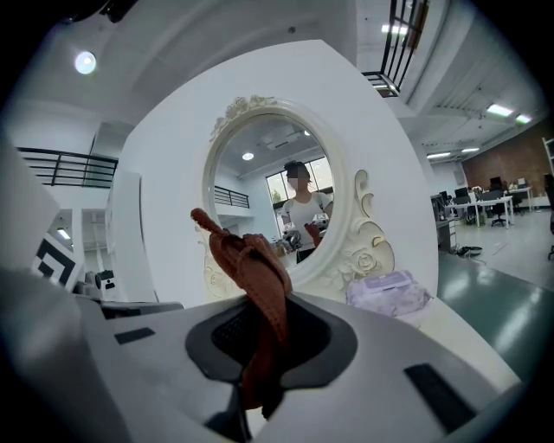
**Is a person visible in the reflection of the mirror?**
Yes, a person is visible.

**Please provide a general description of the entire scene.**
The photo is a wide-angle view of a bright, open indoor space, with a gripper in the foreground holding a piece of fabric. An oval mirror with a decorative cream frame stands before a white panel and reflects a person. Desks and office chairs are visible in the background on the right.

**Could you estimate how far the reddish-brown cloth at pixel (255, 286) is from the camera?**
8.4 centimetres

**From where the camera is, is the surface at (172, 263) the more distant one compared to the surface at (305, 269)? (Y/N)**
Y

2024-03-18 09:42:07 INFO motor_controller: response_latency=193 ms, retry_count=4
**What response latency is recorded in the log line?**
193 ms

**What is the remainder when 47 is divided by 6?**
The remainder is 5.

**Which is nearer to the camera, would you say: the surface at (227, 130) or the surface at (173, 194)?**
The surface at (227, 130)

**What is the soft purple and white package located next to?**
It is next to the ornate frame of the mirror, at its lower right.

